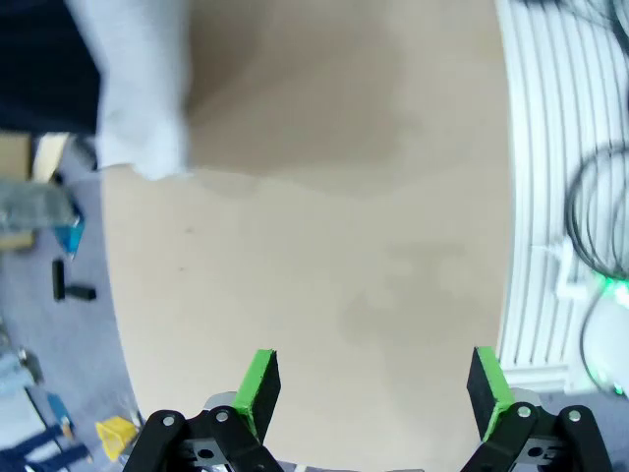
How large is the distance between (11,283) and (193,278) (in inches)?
111.23

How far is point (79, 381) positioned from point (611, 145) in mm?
2886

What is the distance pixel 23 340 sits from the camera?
7.193 feet

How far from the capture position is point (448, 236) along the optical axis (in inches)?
14.69

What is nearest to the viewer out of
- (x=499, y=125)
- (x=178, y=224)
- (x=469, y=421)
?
(x=499, y=125)

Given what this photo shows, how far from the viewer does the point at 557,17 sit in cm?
38.6

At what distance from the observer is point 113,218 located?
51.2 cm

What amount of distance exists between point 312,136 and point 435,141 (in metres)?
0.14

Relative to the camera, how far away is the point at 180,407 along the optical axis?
0.54 metres

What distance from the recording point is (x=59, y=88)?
0.42m

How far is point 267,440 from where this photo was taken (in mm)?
495

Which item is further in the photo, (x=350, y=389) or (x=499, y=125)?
(x=350, y=389)

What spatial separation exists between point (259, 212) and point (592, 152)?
0.50m

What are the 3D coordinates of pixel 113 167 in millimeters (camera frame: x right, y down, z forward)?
(-322, -117, 498)

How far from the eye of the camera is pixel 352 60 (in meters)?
0.37

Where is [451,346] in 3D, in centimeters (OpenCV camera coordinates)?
(16.5, 12.7, 39.1)

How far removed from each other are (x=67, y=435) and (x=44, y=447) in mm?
323

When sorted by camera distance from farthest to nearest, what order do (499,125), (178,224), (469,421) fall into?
(178,224) > (469,421) > (499,125)

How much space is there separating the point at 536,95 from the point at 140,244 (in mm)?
642

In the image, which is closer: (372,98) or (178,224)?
(372,98)

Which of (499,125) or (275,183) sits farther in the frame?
(275,183)

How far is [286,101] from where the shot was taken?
40.2cm

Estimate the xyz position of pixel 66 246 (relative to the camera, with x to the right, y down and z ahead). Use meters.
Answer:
(-1.477, 0.034, 1.753)
